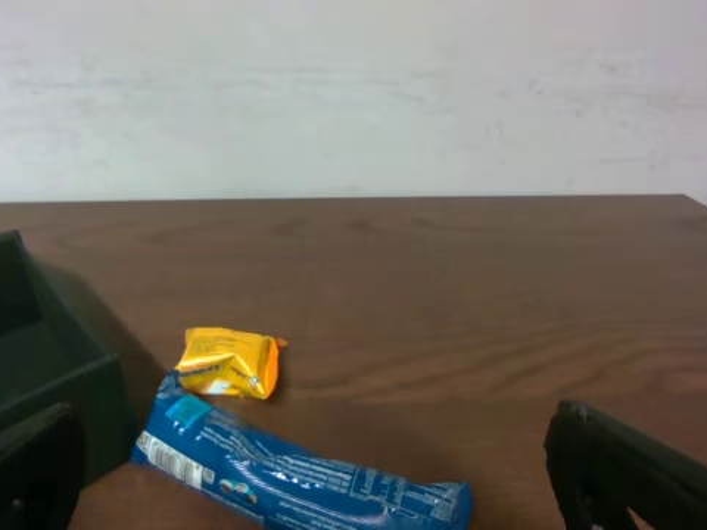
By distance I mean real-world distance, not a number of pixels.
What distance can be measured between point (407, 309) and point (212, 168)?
1.049 feet

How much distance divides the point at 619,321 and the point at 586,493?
37.2 centimetres

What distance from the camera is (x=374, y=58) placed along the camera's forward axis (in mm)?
542

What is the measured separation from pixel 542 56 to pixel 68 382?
577mm

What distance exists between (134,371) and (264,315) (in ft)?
0.359

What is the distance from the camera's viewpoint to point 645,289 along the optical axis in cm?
45.7

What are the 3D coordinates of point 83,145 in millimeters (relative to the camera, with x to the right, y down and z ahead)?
(-326, -145, 547)

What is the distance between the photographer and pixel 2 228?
499 millimetres

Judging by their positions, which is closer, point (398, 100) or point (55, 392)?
point (55, 392)

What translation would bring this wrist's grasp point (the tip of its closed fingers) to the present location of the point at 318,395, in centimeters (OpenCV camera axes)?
(-1.5, 5.3, 22.7)

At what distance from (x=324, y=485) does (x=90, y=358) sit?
0.513ft

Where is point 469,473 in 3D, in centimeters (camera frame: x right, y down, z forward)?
(6.5, 11.9, 27.9)

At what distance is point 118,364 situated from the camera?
0.780 ft

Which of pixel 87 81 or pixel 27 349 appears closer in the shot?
pixel 27 349

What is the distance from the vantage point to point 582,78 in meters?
0.583

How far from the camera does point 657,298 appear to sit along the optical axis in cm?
44.6

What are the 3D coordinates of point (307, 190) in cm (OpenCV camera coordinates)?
(-6.0, -9.5, 60.9)

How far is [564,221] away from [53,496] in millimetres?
587

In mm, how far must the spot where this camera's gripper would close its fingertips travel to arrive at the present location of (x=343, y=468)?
154

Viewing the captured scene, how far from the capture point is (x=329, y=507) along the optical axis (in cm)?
21.7

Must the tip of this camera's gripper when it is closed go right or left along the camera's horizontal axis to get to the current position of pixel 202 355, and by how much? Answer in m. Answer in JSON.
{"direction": "left", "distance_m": 0.089}

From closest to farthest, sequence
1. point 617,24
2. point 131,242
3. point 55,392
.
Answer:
point 55,392 → point 131,242 → point 617,24

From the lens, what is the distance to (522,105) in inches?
23.22

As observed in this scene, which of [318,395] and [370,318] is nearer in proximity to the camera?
[318,395]

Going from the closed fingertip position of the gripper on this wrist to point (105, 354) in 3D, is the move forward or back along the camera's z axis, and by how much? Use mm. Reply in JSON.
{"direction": "forward", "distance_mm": 142}

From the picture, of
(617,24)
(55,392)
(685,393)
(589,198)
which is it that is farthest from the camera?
(589,198)

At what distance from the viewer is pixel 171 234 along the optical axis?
1.658 feet
